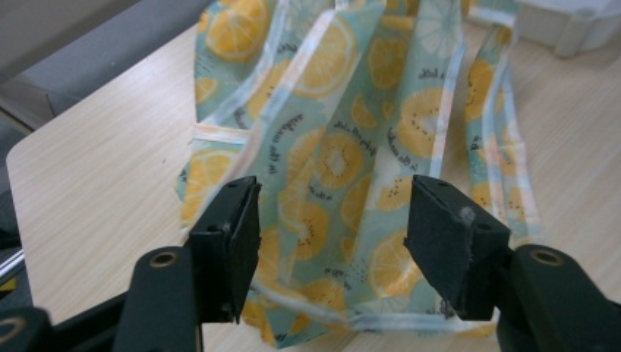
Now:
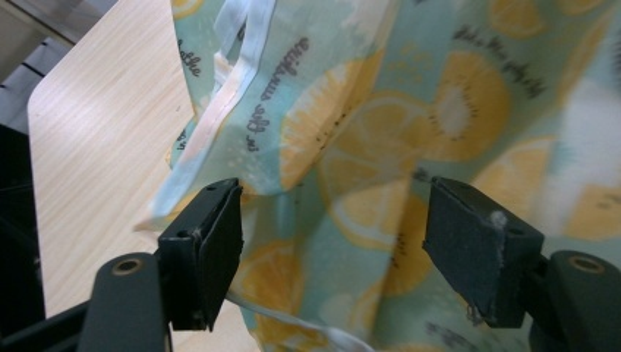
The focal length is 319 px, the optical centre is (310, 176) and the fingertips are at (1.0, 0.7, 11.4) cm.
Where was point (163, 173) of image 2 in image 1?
[156, 202]
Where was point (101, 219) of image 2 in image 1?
[94, 240]
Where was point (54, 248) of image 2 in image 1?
[45, 267]
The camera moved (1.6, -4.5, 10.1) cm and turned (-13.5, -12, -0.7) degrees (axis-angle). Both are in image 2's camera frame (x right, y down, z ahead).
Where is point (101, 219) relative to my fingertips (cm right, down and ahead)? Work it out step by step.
Same point in image 1: (94, 240)
Lens distortion: small
Corrected for the turn = (94, 240) rotated by (13.5, 12, 0.7) degrees = (183, 159)
Disparity in x = 183 − 101 = 82 px
Pixels from centre = 183 − 310 = -127 px
Depth = (focal length × move right − pixels from centre × move ahead) / disparity = (319 × 1.6 − (-127) × 10.1) / 82 = (510.4 − (-1282.7)) / 82 = 1793.1 / 82 = 21.9 cm
Right of the camera = (x − centre x) × depth / focal length = (101 − 310) × 21.9 / 319 = -14.3 cm
Down from the camera = (y − centre y) × depth / focal length = (219 − 176) × 21.9 / 319 = 3.0 cm
From the fingertips = (right, down, depth) − fingertips = (-14.3, 3.0, 21.9) − (1.0, 0.7, 11.4) = (-15.3, 2.3, 10.5) cm
Between the fingers? no
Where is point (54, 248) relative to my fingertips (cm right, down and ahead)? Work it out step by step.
Same point in image 1: (45, 267)
Lens distortion: small
Corrected for the turn = (45, 267) rotated by (13.5, 12, 0.7) degrees = (148, 180)
Disparity in x = 148 − 54 = 94 px
Pixels from centre = 148 − 310 = -162 px
Depth = (focal length × move right − pixels from centre × move ahead) / disparity = (319 × 1.6 − (-162) × 10.1) / 94 = (510.4 − (-1636.2)) / 94 = 2146.6 / 94 = 22.8 cm
Right of the camera ≈ -18.5 cm
Down from the camera ≈ 5.2 cm
From the fingertips = (right, down, depth) − fingertips = (-18.5, 5.2, 22.8) − (1.0, 0.7, 11.4) = (-19.5, 4.5, 11.4) cm
Between the fingers? no
